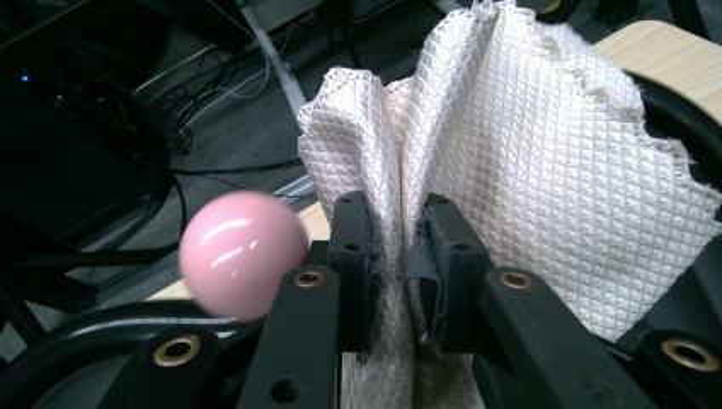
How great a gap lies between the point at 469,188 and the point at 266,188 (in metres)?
1.284

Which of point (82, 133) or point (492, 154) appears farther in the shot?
point (82, 133)

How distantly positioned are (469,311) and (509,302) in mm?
16

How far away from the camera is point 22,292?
1100 mm

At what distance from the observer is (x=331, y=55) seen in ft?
5.451

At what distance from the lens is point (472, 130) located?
4.92 inches

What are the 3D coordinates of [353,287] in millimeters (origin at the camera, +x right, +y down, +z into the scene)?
(-2, 17, 76)

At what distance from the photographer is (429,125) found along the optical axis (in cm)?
9.9

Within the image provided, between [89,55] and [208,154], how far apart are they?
1.859 ft

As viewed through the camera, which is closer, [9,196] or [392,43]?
[9,196]

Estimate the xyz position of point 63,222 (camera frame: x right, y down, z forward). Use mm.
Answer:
(-1075, 64, 1327)

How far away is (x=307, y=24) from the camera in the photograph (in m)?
1.856

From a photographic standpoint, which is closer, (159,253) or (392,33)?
(159,253)

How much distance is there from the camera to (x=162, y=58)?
1816 millimetres

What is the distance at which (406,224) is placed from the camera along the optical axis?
0.097 metres

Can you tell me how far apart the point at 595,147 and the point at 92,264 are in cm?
144.9

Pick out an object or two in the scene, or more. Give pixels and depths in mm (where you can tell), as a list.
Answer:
- pink ball knob (242,254)
- cream waffle-weave cloth (544,171): 116 mm

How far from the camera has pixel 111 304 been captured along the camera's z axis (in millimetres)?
1272
